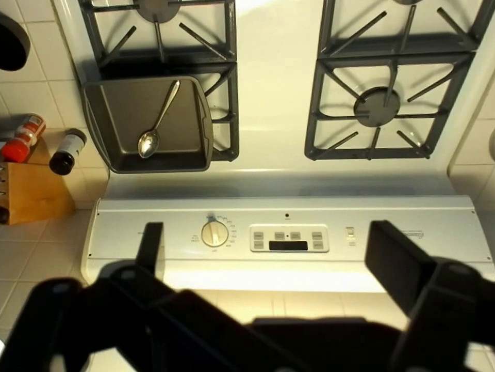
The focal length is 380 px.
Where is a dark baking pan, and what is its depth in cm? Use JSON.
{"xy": [124, 102], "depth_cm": 74.8}
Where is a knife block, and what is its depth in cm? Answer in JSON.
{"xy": [37, 200], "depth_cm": 80.9}
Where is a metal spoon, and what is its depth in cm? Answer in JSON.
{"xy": [149, 140], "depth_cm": 79.9}
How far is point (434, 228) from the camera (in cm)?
70.8
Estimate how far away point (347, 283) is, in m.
0.708
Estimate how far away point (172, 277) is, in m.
0.742
